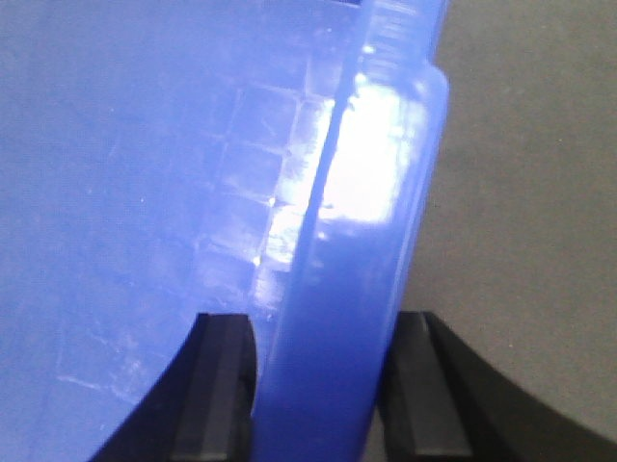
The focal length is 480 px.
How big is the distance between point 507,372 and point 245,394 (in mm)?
451

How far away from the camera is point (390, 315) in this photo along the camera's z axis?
0.283 feet

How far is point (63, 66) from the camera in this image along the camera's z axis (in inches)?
10.85

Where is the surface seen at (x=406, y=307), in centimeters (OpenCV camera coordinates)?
(8.2, 7.6, 39.5)

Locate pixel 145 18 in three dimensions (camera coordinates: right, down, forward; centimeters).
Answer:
(-9.2, -11.3, 27.5)

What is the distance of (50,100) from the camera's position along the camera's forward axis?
27.4 cm

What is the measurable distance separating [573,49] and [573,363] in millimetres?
355

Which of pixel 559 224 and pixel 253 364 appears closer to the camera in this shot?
pixel 253 364

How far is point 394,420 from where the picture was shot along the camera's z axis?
8.3 centimetres

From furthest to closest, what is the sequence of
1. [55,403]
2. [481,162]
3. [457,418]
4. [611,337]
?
[481,162] → [611,337] → [55,403] → [457,418]

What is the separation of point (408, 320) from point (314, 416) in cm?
2.6

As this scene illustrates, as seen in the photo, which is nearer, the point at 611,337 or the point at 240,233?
the point at 240,233

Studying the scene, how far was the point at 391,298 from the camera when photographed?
0.281 ft

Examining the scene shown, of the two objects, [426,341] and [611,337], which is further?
[611,337]

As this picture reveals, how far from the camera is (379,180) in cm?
8.7

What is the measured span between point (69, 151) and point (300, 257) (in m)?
0.228

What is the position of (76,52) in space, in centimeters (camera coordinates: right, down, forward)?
(-13.1, -9.3, 27.6)

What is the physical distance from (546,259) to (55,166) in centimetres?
42.2

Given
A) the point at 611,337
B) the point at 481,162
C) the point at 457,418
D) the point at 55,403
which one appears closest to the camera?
the point at 457,418

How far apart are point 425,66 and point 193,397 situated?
0.235ft

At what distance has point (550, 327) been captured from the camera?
1.452 feet

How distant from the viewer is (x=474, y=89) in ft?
1.760

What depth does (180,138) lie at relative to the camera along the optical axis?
10.47 inches
